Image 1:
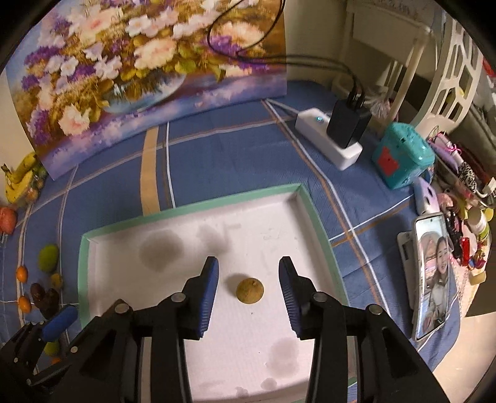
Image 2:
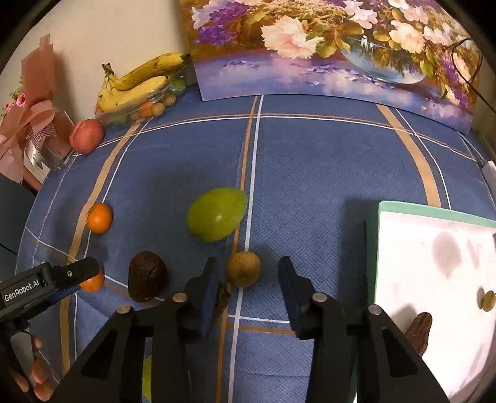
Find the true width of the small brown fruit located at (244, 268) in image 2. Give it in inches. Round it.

Approx. 1 in.

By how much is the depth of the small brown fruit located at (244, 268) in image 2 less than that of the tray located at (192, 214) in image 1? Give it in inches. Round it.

3 in.

